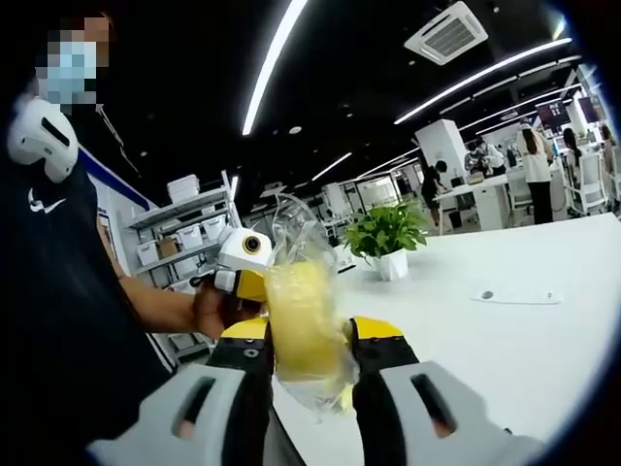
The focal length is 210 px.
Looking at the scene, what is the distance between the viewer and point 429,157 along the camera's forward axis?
14.462ft

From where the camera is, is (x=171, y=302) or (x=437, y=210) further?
(x=437, y=210)

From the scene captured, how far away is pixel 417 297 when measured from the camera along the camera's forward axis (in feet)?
1.99

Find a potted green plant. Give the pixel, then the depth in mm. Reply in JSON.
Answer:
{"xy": [385, 236], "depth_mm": 741}

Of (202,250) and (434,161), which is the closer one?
(202,250)

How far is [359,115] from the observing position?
3449 mm

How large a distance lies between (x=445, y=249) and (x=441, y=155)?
4466 millimetres

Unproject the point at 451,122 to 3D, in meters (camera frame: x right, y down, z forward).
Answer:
(3.562, -2.721, 3.788)

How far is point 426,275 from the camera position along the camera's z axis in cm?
73.6

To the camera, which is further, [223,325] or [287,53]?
[287,53]

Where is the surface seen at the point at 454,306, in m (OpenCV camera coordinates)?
(0.415, 0.223, 0.459)

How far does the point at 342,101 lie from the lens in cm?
288.9

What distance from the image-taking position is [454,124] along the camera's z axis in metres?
3.83

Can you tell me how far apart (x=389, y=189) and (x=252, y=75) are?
15.116 feet

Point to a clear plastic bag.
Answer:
[291, 221]

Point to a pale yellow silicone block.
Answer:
[303, 325]

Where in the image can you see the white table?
(505, 340)

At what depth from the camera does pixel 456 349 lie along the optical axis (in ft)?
1.02

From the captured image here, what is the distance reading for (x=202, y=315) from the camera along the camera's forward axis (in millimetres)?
254

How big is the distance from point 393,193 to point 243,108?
4407 mm

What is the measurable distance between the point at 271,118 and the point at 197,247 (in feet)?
7.49

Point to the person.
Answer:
(58, 291)
